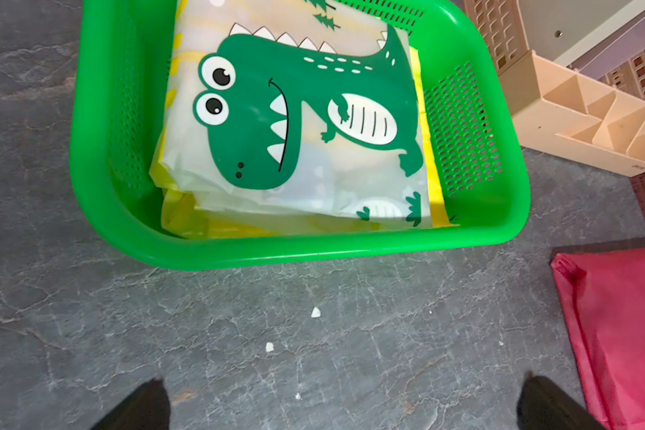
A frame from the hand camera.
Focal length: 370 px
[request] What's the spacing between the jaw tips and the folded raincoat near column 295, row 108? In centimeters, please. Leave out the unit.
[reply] 24
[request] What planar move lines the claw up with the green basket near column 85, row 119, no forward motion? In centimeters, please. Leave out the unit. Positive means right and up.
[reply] (-15, 3)
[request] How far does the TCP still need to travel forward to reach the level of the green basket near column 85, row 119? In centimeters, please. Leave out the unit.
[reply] 15
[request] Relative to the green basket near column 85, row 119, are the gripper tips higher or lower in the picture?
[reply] lower
